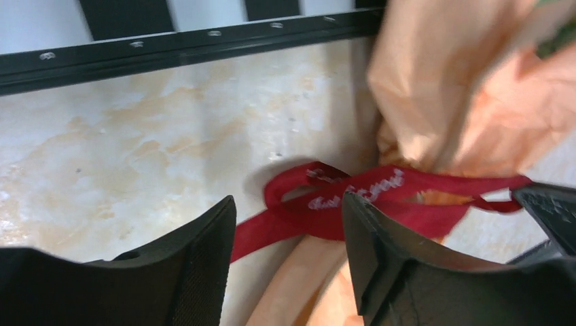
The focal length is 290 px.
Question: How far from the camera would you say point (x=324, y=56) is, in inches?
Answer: I'd estimate 8.0 in.

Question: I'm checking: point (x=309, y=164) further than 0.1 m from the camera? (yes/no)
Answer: yes

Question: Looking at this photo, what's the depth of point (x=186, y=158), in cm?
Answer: About 18.0 cm from the camera.

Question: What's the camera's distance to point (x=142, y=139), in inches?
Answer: Close to 6.5 in.

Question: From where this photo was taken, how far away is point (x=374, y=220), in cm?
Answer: Close to 10.7 cm.

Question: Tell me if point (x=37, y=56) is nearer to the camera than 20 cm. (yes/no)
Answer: yes

